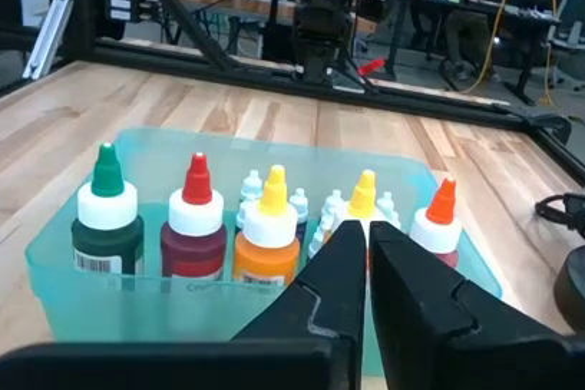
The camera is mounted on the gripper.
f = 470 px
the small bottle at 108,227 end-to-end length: 60 mm
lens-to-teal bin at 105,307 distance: 220 mm
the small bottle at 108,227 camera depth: 215 mm
